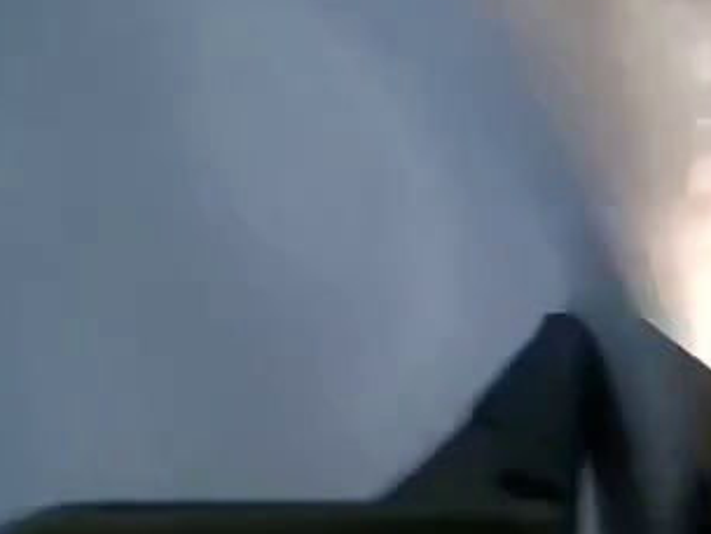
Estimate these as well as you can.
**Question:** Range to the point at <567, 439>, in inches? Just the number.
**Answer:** 2.6

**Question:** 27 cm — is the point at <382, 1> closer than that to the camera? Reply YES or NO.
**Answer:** YES

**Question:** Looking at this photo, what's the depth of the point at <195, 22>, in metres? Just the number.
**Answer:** 0.125

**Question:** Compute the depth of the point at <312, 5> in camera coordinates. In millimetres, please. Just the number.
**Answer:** 120

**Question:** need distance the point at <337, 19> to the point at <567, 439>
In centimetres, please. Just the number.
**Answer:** 7.9

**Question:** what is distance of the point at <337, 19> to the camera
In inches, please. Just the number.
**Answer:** 4.7

